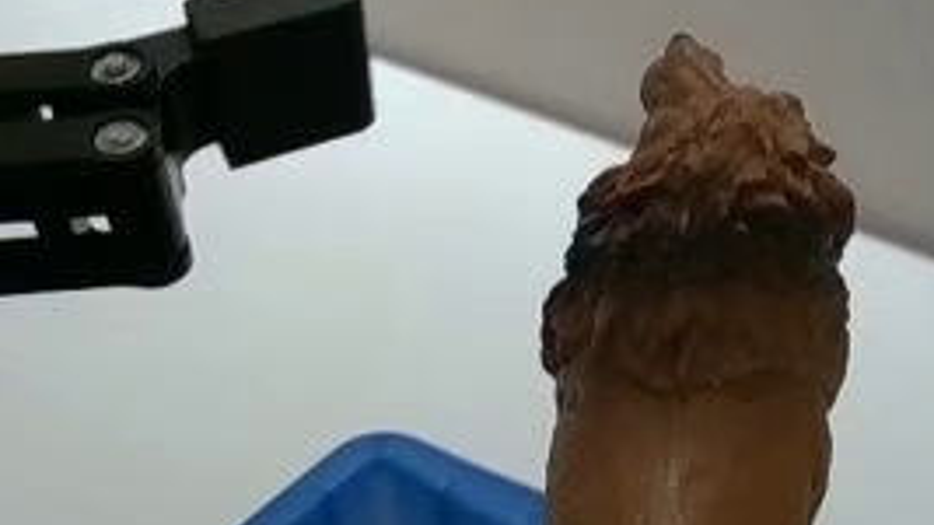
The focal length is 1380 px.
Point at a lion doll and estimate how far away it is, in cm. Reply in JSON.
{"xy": [687, 470], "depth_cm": 14.9}
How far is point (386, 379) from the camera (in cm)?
47.6
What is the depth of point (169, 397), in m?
0.47
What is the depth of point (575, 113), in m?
0.61
